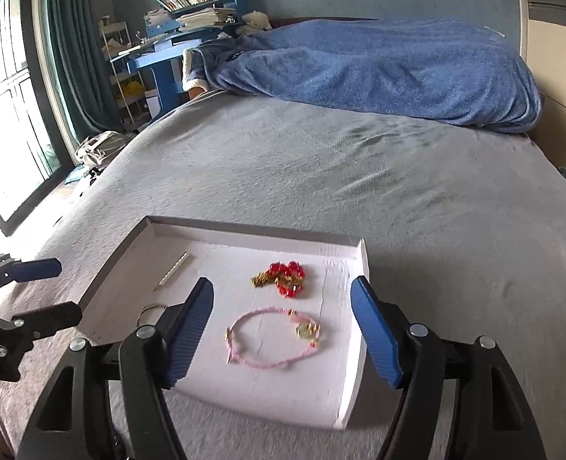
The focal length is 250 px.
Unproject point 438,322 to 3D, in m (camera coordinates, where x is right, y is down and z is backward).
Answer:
(0.158, 0.096, -0.209)

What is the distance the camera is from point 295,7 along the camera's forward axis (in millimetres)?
1095

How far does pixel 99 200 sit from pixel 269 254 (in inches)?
15.16

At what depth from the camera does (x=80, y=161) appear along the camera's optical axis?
1.221 meters

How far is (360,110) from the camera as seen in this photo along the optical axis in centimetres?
73.2

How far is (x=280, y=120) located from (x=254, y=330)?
22.10 inches

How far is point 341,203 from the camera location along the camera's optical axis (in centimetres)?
36.4

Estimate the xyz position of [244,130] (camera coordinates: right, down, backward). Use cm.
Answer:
(-9.6, -24.7, -58.9)

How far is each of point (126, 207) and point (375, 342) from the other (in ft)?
1.485

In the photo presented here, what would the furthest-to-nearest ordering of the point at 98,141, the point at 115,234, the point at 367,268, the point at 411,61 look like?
the point at 98,141 → the point at 411,61 → the point at 115,234 → the point at 367,268

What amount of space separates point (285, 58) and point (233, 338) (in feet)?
3.005

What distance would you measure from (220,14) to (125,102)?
4.071ft

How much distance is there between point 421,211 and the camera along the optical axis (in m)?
0.334

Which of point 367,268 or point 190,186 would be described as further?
point 190,186

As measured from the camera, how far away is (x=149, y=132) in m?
0.596

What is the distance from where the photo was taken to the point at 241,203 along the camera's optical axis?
0.381 m

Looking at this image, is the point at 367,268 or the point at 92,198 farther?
the point at 92,198

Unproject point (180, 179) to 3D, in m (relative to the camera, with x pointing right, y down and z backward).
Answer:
(-0.197, -0.095, -0.448)

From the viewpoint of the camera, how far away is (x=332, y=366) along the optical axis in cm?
19.4

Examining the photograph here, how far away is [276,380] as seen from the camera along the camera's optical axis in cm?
18.9

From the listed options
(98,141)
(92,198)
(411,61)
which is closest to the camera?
(92,198)

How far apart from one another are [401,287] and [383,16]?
62.40 inches
